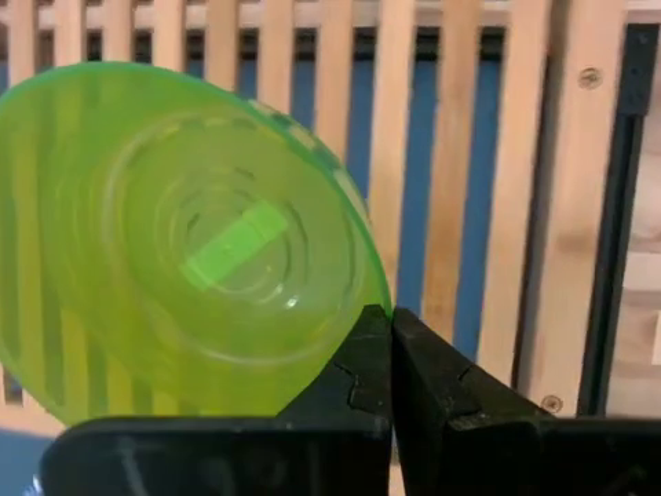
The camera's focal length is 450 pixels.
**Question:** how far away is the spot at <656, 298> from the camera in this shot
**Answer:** Approximately 0.305 meters.

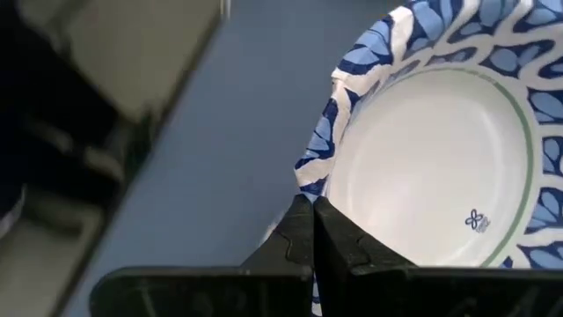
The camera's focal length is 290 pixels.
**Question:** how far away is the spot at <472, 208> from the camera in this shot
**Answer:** Approximately 0.173 meters.

